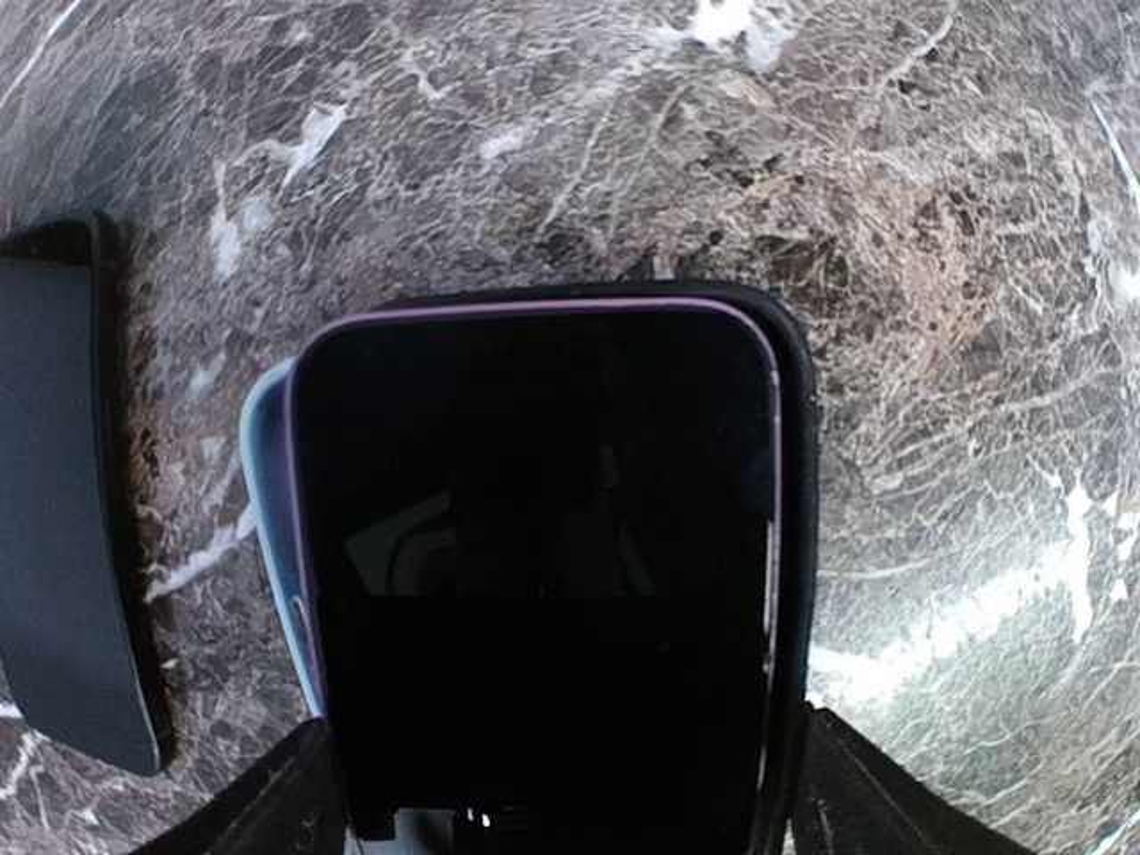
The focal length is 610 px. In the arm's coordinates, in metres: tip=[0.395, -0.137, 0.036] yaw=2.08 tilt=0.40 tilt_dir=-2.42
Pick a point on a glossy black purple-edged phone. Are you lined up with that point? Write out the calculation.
Glossy black purple-edged phone: at (544, 506)
Going straight down, the gripper lands at: (569, 753)
Gap right in the picture ≈ -0.003 m
Gap up in the picture ≈ 0.043 m
Picture right, in the arm's axes = (cos(yaw), sin(yaw)) = (cos(2.08), sin(2.08)) = (-0.487, 0.873)
Picture up, in the arm's axes = (-sin(yaw), cos(yaw)) = (-0.873, -0.487)
Move = gap right × picture right + gap up × picture up = -0.003 × (-0.487, 0.873) + 0.043 × (-0.873, -0.487) = (-0.036, -0.024) m
Goal = tip + move = (0.395, -0.137) + (-0.036, -0.024) = (0.359, -0.161) m
Length of the move = √((-0.036)² + (-0.024)²) = 0.043 m
Lined up (within 0.02 m)? 0.043 ≥ 0.02, so no
